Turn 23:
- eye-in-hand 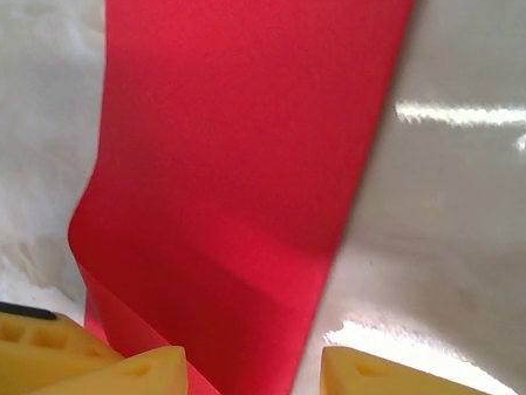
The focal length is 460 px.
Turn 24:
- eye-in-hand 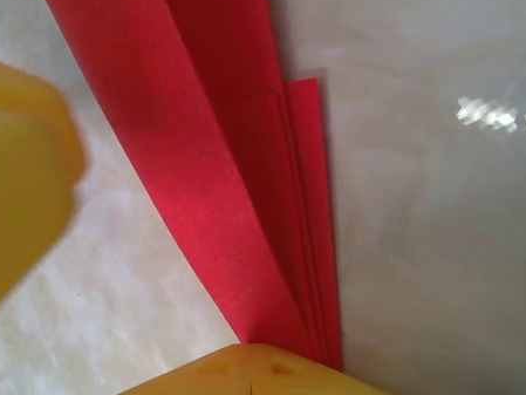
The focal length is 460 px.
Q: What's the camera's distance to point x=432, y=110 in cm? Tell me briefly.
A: Depth: 6.6 centimeters.
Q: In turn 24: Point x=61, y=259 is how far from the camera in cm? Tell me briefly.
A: It's about 15.1 centimeters away.
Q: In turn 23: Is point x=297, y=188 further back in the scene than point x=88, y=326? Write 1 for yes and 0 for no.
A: 0
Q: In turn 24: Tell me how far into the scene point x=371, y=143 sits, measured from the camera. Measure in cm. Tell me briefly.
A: It's 7.2 centimeters away.
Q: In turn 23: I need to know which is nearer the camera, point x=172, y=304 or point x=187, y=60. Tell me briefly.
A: That's point x=187, y=60.
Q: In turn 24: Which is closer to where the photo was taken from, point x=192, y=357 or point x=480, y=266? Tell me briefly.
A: Pretty sure it's point x=480, y=266.
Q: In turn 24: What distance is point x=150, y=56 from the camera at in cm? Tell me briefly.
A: 8.3 centimeters from the camera.
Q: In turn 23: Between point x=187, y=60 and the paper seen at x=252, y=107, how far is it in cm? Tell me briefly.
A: About 2.5 centimeters, straight-line.
